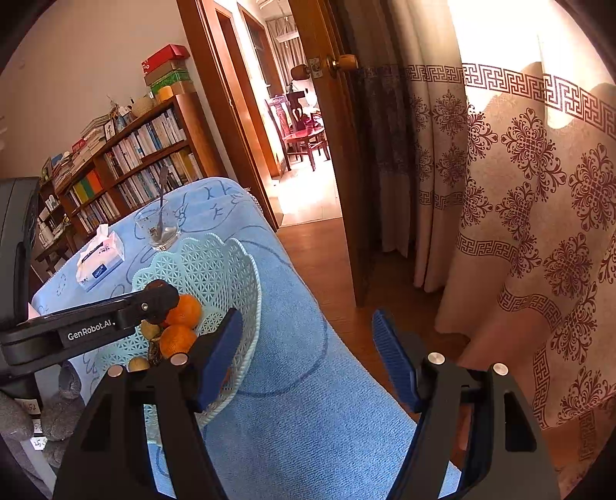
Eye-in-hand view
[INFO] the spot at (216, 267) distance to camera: 23.7 cm
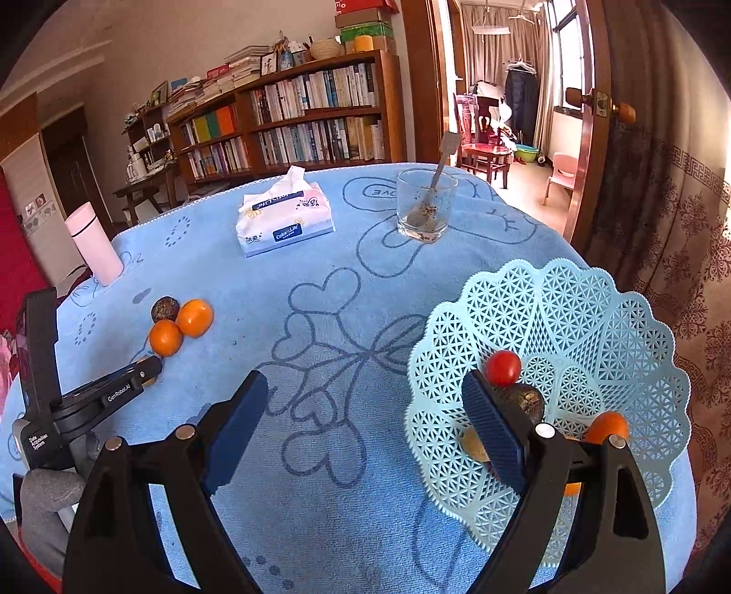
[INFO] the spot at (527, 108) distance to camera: 293.8 cm
